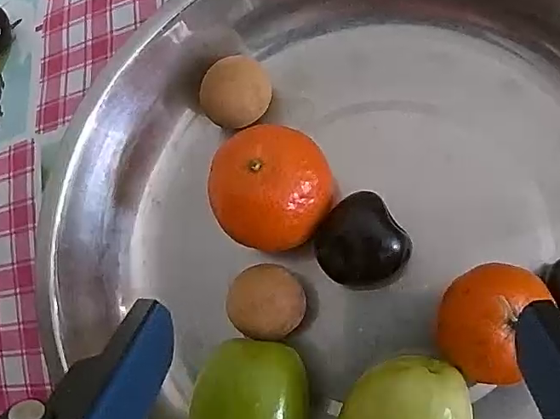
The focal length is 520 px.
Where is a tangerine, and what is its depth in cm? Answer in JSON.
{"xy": [269, 188], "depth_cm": 15.4}
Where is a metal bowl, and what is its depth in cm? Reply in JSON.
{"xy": [444, 61], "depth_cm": 19.3}
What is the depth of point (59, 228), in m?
0.162
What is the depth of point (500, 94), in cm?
18.7
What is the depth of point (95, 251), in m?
0.171
